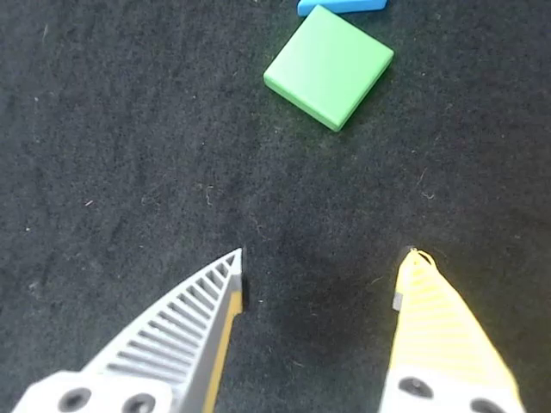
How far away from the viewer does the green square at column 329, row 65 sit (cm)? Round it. ~15 cm.
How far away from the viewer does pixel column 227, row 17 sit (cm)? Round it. ~16 cm.
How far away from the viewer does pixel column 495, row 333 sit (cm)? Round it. ~13 cm.
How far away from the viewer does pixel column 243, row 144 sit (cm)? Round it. ~15 cm.
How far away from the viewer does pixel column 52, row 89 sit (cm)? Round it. ~17 cm.
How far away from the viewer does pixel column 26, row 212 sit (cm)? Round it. ~16 cm.
